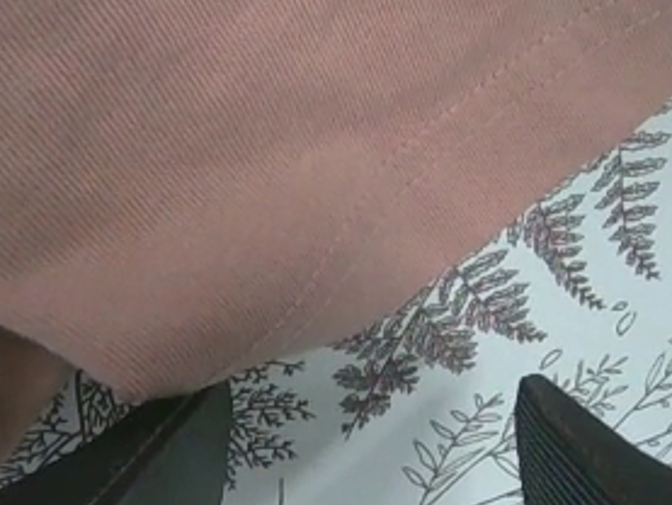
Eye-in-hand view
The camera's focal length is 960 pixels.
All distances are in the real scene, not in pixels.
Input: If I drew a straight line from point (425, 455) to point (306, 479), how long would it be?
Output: 0.9 inches
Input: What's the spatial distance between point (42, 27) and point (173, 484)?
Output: 2.2 inches
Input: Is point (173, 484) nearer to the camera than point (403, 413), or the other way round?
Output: point (173, 484)
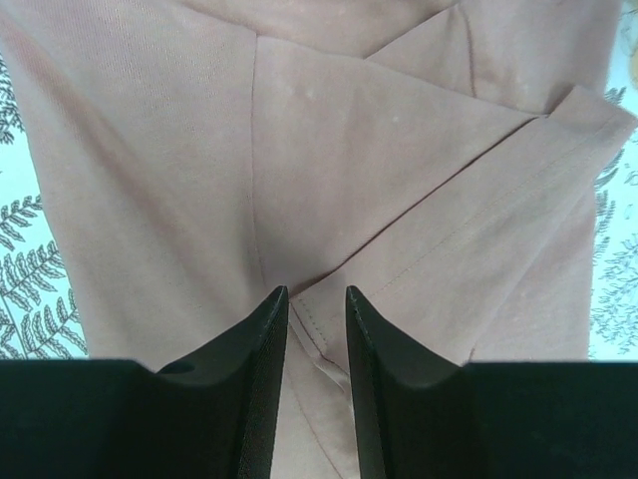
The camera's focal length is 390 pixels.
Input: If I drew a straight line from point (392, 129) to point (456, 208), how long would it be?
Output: 1.7 inches
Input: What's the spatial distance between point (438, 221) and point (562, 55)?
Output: 3.6 inches
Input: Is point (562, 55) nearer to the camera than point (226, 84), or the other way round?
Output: point (226, 84)
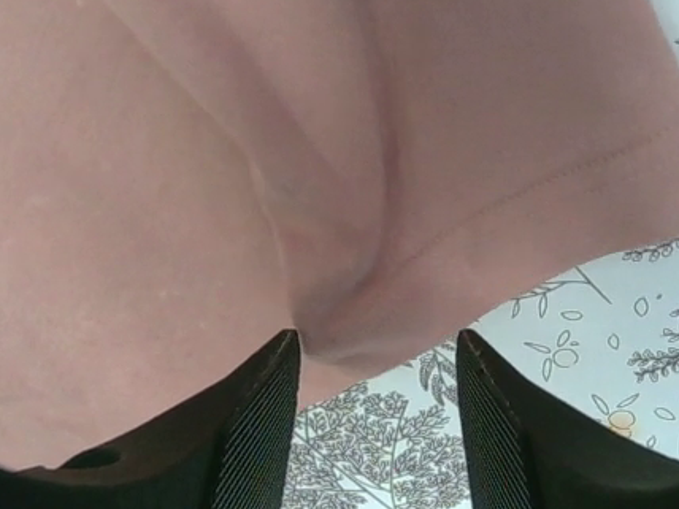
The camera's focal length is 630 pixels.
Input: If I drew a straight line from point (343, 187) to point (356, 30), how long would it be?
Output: 1.6 inches
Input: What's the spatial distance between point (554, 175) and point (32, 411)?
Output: 8.1 inches
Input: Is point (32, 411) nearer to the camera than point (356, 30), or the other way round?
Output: point (356, 30)
